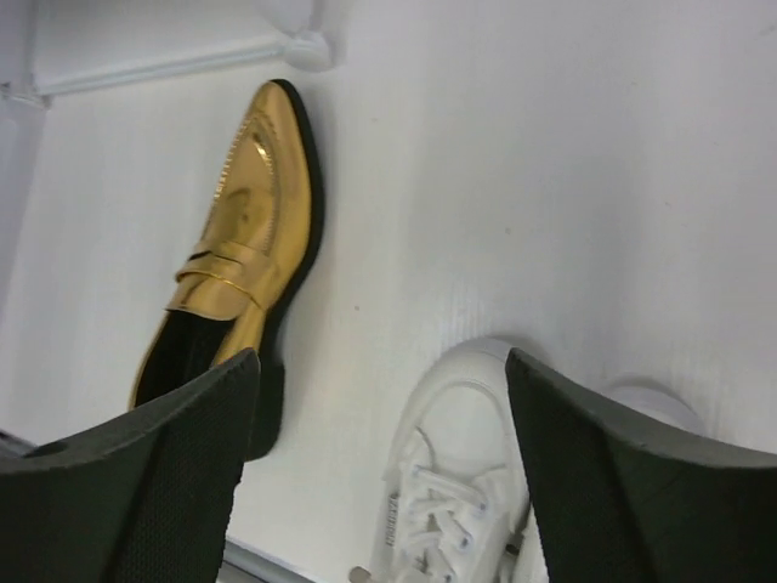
- To keep a tool well away from the white sneaker @ column 457, row 492, on which side of the gold shoe @ column 249, row 264 should it wait, right or left in the image?
- Left.
- If the gold shoe @ column 249, row 264 were moved to the other side of the white sneaker @ column 457, row 492, which way would it travel in the picture, right or left?
- Right.
